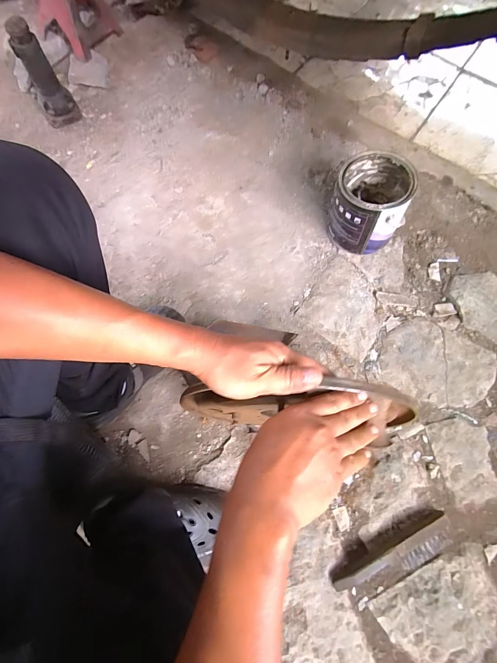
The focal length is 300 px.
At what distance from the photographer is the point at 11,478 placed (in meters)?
0.29

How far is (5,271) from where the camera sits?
0.734 ft

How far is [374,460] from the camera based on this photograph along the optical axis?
1.949 feet

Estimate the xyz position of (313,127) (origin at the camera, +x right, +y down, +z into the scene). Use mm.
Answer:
(169, -530, 792)

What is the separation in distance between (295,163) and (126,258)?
0.48m

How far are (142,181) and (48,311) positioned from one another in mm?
648

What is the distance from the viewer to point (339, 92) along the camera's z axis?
2.774ft

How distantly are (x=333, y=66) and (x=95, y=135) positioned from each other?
67.9cm

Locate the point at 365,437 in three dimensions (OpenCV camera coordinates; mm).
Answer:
(116, 105, 302)

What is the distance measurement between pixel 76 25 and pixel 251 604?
1.17 m

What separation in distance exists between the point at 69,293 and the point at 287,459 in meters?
0.22

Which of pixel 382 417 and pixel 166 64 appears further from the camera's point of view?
pixel 166 64

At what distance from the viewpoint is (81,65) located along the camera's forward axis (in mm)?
796

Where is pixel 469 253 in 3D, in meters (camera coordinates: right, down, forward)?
(0.531, -0.186, 0.730)

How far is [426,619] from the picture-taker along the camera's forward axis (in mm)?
509

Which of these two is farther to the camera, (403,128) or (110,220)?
(403,128)

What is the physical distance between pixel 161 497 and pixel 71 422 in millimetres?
209

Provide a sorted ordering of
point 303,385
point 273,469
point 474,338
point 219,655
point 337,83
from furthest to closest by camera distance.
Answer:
point 337,83, point 474,338, point 303,385, point 273,469, point 219,655

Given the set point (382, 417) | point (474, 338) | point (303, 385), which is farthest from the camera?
point (474, 338)

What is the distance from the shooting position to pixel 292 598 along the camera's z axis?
52.0 centimetres

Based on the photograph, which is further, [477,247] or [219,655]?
[477,247]

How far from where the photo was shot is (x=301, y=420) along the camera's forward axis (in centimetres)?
26.5

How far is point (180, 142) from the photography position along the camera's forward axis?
787 millimetres
